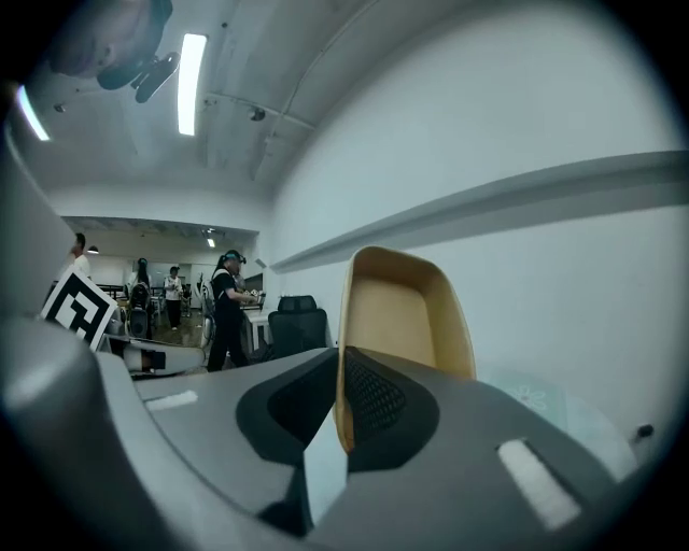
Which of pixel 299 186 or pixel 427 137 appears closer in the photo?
pixel 427 137

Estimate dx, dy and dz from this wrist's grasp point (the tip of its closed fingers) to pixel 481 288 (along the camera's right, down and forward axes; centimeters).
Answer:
(61.1, 2.0, 48.9)

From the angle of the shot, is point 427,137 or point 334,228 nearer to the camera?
point 427,137

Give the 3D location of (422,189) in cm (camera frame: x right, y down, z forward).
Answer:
(35.6, -38.1, 66.3)

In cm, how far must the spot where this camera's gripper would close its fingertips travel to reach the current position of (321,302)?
152.9

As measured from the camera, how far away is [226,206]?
2345 mm

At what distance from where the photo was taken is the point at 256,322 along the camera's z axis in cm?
160.9

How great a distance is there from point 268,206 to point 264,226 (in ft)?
1.40

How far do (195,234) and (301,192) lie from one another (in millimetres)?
6241

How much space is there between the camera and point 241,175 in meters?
2.48

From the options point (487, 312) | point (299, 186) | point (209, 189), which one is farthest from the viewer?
point (209, 189)

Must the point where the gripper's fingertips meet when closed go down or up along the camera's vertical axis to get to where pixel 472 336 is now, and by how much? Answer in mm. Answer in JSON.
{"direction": "down", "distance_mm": 244}

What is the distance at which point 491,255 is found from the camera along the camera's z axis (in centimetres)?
56.3

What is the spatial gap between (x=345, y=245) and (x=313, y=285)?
24.71 inches

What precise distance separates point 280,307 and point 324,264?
1.889 feet

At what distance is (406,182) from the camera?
726 mm

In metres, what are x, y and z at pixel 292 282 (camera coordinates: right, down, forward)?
(-0.738, 0.141, 2.207)

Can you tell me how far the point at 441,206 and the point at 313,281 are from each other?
1.38 m

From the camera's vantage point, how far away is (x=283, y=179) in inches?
91.92

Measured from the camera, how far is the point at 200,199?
80.90 inches

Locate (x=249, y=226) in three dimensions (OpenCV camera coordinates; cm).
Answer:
(-171.2, -82.0, 260.7)

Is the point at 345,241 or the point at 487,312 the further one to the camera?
the point at 345,241

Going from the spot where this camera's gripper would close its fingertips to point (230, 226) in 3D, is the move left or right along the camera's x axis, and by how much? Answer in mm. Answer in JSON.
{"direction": "left", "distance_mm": 1953}

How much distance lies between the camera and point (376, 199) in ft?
2.89

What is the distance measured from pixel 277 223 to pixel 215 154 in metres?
1.62

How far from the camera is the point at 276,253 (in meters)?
2.35

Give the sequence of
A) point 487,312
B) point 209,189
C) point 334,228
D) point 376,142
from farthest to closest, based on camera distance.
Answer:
point 209,189 > point 334,228 > point 376,142 > point 487,312
